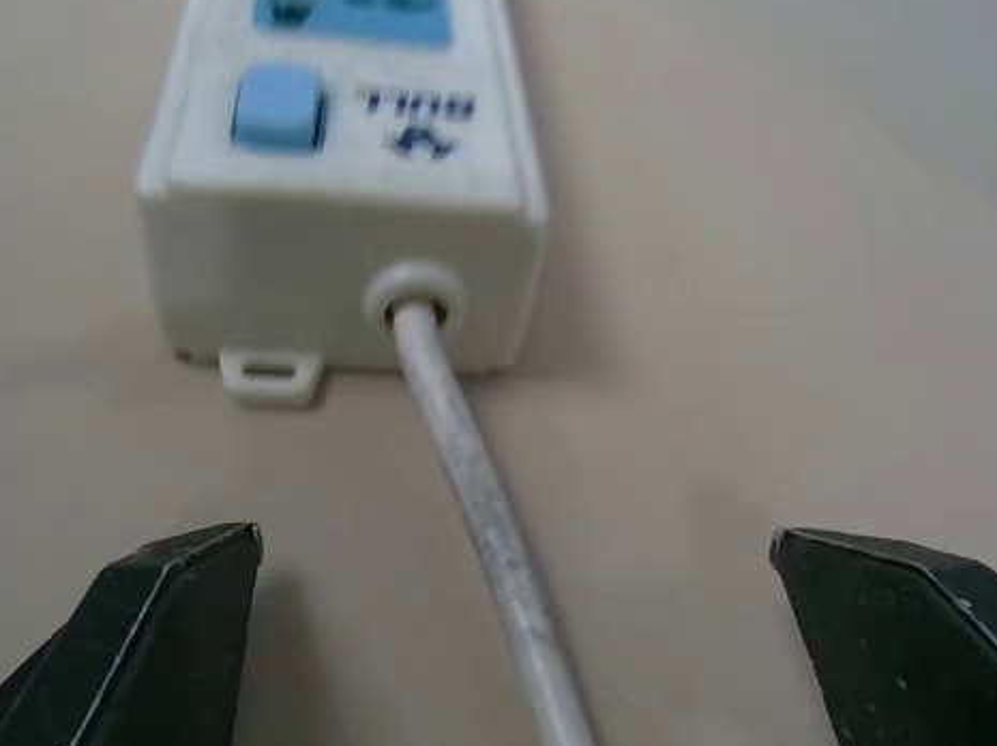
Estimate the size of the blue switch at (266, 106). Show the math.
Real size ~ 1.2 cm
Endpoints: (236, 104), (321, 111)
Size in the image = sqrt((321 - 236)**2 + (111 - 104)**2) = 85 px
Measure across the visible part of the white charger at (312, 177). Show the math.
Real size ~ 5.9 cm
Endpoints: (140, 177), (539, 177)
Size in the image = 539 - 140 = 399 px
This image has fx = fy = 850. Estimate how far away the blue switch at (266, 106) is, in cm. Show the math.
Distance from the camera = focal length * real size / size in the image = 850 * 1.2 / 85 = 12.0 cm
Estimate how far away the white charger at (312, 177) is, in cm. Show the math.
Distance from the camera = focal length * real size / size in the image = 850 * 5.9 / 399 = 12.6 cm
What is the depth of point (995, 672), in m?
0.065
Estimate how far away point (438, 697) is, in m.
0.114
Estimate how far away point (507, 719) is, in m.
0.113
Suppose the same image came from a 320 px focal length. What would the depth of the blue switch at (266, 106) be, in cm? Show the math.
Distance from the camera = focal length * real size / size in the image = 320 * 1.2 / 85 = 4.5 cm
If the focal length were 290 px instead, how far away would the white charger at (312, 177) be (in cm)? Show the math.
Distance from the camera = focal length * real size / size in the image = 290 * 5.9 / 399 = 4.3 cm
